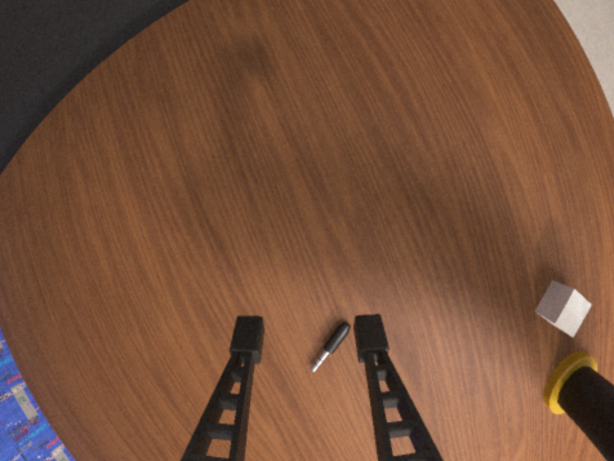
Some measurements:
1. Camera-to-plug at x=332, y=344 range?
Options: 27.3 centimeters | 59.8 centimeters | 5.7 centimeters | 12.5 centimeters
27.3 centimeters
2. Camera-to-cube at x=563, y=307 range?
Options: 10.1 centimeters | 21.5 centimeters | 4.7 centimeters
21.5 centimeters
3. Camera-to-spot at x=366, y=437 range?
Options: 71.7 centimeters | 45.8 centimeters | 29.2 centimeters | 18.7 centimeters
29.2 centimeters
4. Camera-to-spot at x=266, y=58 range?
Options: 198.1 centimeters | 26.9 centimeters | 52.3 centimeters | 101.8 centimeters
26.9 centimeters
5. Camera-to-spot at x=332, y=106 range?
Options: 26.6 centimeters | 17.1 centimeters | 10.9 centimeters
26.6 centimeters
